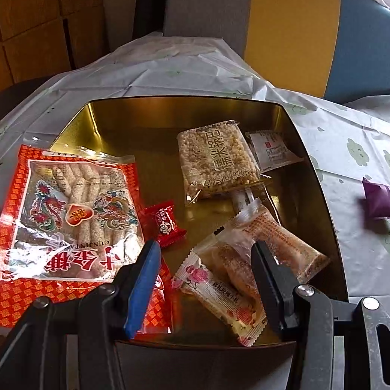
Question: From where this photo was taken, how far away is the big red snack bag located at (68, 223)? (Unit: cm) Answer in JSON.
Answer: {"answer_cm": 16.9}

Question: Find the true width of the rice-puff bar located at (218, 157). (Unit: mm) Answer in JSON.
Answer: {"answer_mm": 75}

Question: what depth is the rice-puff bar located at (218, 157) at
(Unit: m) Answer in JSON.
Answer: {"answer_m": 0.235}

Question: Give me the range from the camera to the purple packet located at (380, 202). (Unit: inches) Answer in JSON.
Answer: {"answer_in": 8.6}

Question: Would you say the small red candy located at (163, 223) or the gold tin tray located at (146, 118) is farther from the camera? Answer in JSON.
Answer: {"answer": "gold tin tray"}

